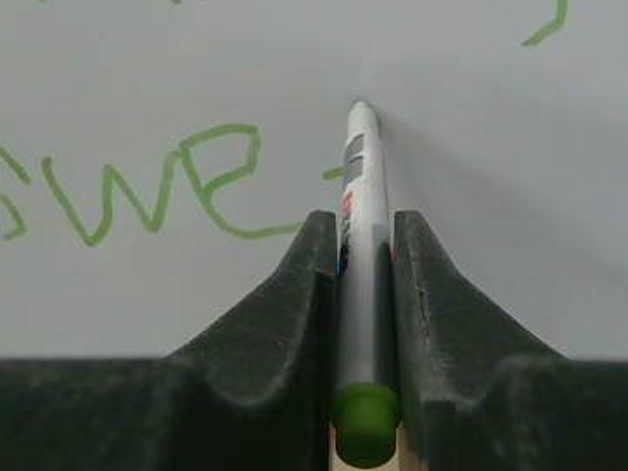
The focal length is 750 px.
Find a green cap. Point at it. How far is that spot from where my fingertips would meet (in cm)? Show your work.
Where the fingertips would meet: pixel (368, 226), depth ~ 15.0 cm
Green cap: pixel (364, 409), depth ~ 9.5 cm
Ahead = object depth - fingertip depth = 9.5 - 15.0 = -5.5 cm
Right of the fingertips ~ 0.0 cm
Down from the fingertips ~ 1.8 cm
Distance = sqrt(ahead**2 + right**2 + down**2) = sqrt((-5.5)**2 + 0.0**2 + 1.8**2) = 5.8 cm
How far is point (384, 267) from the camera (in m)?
0.130
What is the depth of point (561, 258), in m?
0.241
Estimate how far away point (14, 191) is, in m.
0.238
